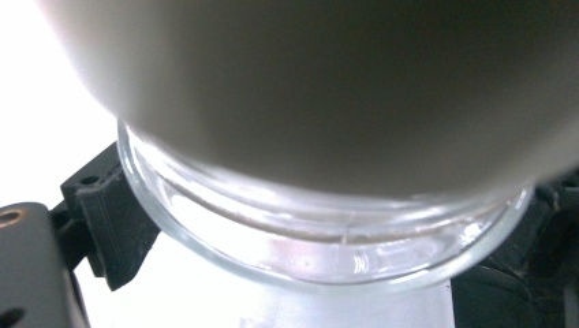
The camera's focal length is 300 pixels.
range to point (x=59, y=74) ... 0.25 m
front-most of point (x=43, y=38), point (x=137, y=289) ... Point (x=137, y=289)
point (x=3, y=111) depth ... 0.22 m
farther of point (x=174, y=301) and point (x=116, y=265) ... Point (x=174, y=301)
real distance point (x=116, y=265) to point (x=10, y=119) ... 0.23 m
point (x=10, y=119) camera distance ... 0.22 m
d(point (x=43, y=38), point (x=174, y=301)) ... 0.27 m
